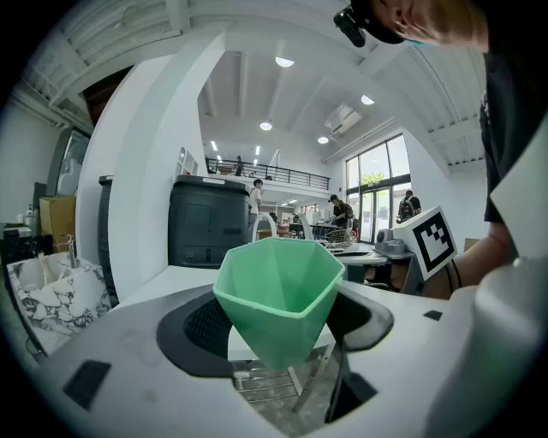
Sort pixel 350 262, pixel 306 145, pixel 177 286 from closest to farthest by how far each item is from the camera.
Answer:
pixel 350 262 → pixel 177 286 → pixel 306 145

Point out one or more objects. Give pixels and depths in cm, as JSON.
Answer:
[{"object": "cup", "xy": [278, 294], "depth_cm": 11.6}]

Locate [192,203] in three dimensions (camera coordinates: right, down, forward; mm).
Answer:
(-510, -92, 701)

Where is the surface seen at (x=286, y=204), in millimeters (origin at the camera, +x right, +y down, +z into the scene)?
(594, -861, 7664)

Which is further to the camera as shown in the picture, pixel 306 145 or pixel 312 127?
pixel 306 145

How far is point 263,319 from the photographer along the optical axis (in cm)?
6.3

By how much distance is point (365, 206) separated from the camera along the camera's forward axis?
5.233m

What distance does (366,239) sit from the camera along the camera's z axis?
504.6 cm

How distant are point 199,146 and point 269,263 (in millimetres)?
3664

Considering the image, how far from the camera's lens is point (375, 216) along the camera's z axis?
4.701 metres

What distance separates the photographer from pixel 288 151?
6113 mm

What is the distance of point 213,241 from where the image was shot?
0.758 m

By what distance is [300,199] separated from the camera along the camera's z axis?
7440 millimetres

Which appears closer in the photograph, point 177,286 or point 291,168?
point 177,286

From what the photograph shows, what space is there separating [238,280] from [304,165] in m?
7.227

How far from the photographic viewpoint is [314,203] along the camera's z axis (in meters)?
7.488

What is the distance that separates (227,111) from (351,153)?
6050mm

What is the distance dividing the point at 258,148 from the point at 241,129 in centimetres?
120.6
